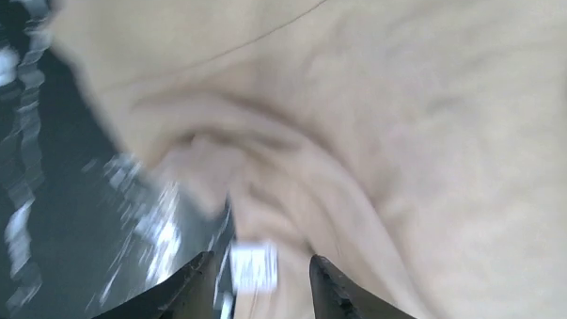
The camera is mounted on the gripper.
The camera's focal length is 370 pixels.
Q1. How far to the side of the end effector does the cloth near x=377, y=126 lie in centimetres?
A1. Roughly 7.1cm to the right for the cloth.

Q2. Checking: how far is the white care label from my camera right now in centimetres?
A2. About 25.8cm from the camera.

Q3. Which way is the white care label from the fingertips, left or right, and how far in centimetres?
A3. My estimate is 0.8cm to the left.

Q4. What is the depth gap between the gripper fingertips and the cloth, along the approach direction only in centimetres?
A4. About 11.2cm, forward only.

